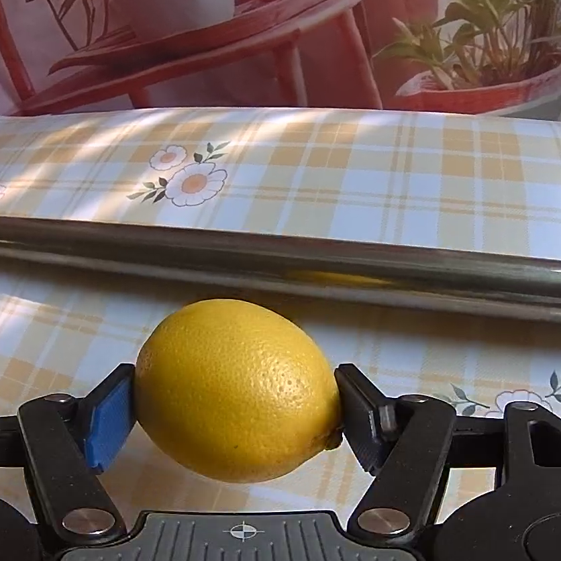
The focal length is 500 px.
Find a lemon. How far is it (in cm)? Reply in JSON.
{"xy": [235, 392], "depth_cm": 11.1}
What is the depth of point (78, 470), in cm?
6.7
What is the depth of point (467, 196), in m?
0.25
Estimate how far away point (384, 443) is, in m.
0.09
